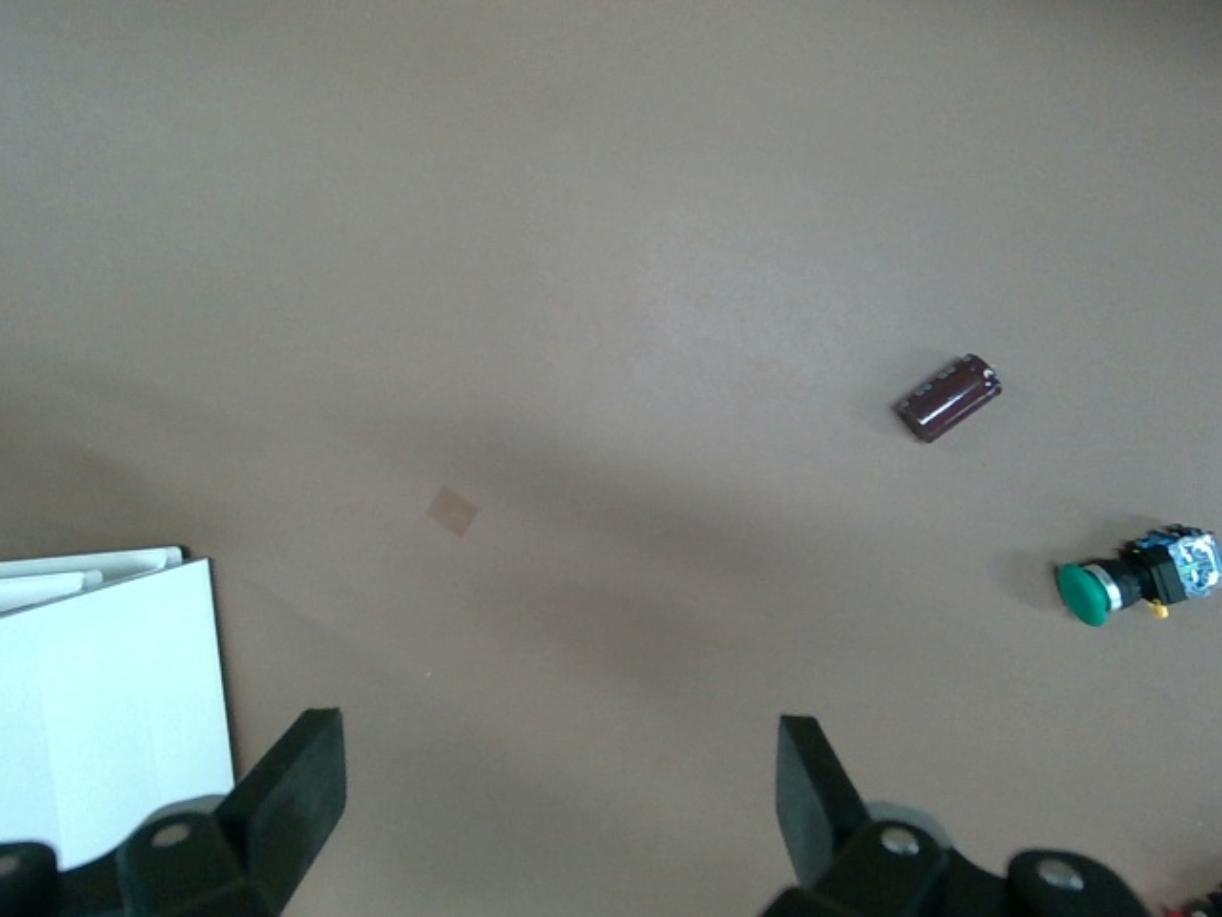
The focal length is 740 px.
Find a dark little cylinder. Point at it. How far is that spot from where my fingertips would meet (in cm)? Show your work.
Where the fingertips would meet: pixel (567, 730), depth ≈ 16.4 cm
Dark little cylinder: pixel (965, 386), depth ≈ 42.2 cm
Ahead = object depth − fingertip depth = 42.2 − 16.4 = 25.8 cm
Right of the fingertips ≈ 21.1 cm
Down from the fingertips ≈ -10.3 cm
Total distance = √(ahead² + right² + down²) = √(25.8² + 21.1² + (-10.3)²) = 34.9 cm
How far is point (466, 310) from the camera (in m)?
0.48
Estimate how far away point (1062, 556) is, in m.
0.45
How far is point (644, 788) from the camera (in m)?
0.50
